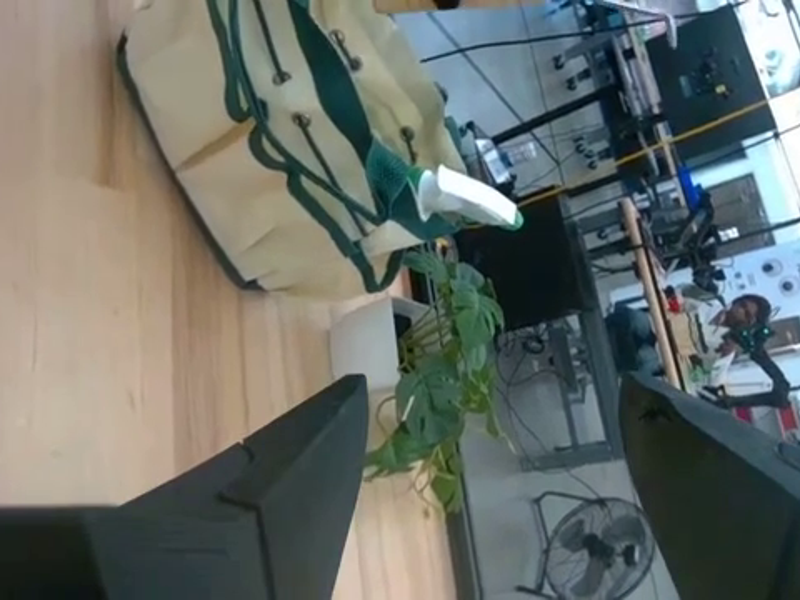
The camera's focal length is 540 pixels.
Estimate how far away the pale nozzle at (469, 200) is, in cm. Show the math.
Actual size ≈ 2.4 cm
Opposite edges: (467, 221), (472, 179)
Size in pixels = √((472 − 467)² + (221 − 179)²) = 42 px
Depth = focal length × actual size / size in pixels = 540 × 2.4 / 42 = 30.9 cm
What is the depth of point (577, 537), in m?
2.52
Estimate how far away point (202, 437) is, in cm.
30.7
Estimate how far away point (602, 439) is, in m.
2.94
